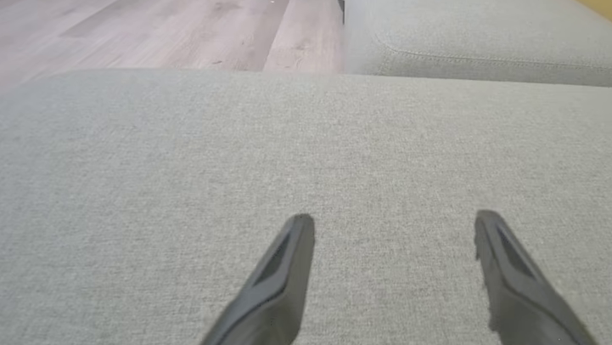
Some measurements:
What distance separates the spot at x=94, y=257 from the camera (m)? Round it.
The spot at x=94, y=257 sits about 0.24 m away.
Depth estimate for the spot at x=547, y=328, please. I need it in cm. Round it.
It's 6 cm away.
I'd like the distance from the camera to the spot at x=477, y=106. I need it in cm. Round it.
The spot at x=477, y=106 sits about 36 cm away.
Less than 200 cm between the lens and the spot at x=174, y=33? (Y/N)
Y
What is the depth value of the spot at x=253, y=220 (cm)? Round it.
Maybe 25 cm.
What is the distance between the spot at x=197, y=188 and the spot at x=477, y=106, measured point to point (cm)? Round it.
25 cm or so.
